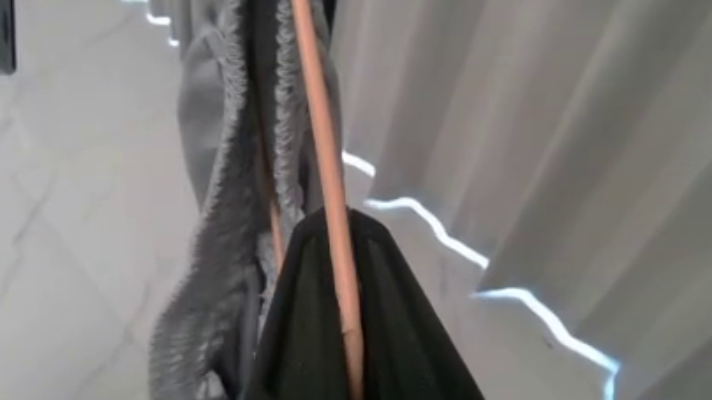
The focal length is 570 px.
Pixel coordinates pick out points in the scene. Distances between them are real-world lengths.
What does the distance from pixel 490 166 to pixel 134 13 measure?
151.5cm

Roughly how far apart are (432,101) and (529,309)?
595mm

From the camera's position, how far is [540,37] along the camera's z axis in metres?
1.217

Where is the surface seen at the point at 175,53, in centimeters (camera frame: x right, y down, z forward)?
(-64.9, -52.5, 200.4)

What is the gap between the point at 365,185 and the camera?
1.742 metres

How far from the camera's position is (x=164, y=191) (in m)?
1.585

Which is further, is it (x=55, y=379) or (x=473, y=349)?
(x=473, y=349)

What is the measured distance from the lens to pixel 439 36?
1.360m

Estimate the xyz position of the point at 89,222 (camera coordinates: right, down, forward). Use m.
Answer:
(-0.714, 0.059, 1.443)

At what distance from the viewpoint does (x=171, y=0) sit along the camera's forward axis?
2.009 metres

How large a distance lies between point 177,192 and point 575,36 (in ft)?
3.490

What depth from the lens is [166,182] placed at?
1.607 metres

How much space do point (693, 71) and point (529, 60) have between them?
305mm

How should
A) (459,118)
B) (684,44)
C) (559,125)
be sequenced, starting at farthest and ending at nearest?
(459,118) > (559,125) > (684,44)

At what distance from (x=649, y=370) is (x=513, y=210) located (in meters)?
0.459

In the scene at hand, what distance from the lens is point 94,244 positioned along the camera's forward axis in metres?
1.404

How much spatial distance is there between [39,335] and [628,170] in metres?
1.320

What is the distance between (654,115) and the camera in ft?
3.711

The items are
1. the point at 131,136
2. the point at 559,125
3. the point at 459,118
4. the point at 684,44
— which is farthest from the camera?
the point at 131,136

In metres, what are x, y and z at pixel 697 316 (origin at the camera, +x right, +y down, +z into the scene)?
(0.663, 0.230, 1.172)

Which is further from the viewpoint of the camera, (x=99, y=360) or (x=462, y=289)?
(x=462, y=289)

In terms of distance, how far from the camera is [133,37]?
2036mm

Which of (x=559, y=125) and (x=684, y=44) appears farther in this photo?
(x=559, y=125)
